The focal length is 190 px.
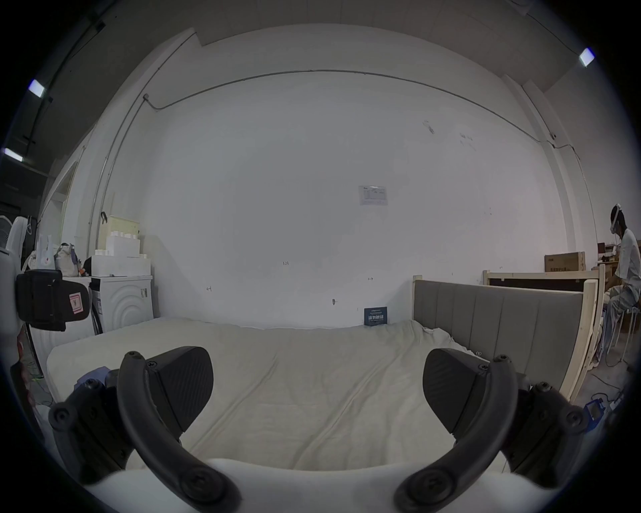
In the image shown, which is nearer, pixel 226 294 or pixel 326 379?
pixel 326 379

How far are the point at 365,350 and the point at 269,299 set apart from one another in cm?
77.2

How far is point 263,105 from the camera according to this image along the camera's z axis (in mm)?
1442

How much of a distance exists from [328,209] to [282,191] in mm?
377

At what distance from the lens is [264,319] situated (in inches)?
51.11

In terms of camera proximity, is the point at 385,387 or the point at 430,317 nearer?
the point at 385,387

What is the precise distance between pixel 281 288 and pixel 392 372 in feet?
3.09

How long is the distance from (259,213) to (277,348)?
0.97 metres

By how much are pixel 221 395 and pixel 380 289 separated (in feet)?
3.88

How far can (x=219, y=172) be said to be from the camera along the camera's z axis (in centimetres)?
138.8

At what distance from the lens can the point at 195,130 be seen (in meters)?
1.42

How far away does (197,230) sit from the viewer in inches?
53.22

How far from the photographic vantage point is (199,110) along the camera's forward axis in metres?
1.44

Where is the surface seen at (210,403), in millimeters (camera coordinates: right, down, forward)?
(-329, 438, 387)

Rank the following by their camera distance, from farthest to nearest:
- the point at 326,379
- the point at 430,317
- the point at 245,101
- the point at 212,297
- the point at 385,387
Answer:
1. the point at 245,101
2. the point at 212,297
3. the point at 430,317
4. the point at 326,379
5. the point at 385,387

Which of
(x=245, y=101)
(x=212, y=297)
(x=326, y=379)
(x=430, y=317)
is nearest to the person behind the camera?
(x=326, y=379)

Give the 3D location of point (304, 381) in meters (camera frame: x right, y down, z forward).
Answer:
(-0.056, 0.438, 0.571)

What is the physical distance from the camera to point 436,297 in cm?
92.1

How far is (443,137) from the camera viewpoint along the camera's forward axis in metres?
1.44

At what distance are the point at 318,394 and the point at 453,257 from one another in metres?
1.48

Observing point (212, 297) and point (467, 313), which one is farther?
point (212, 297)

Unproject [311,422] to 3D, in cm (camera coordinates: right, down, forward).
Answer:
(-2.5, 43.3, 37.0)

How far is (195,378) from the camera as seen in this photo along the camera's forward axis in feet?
0.20
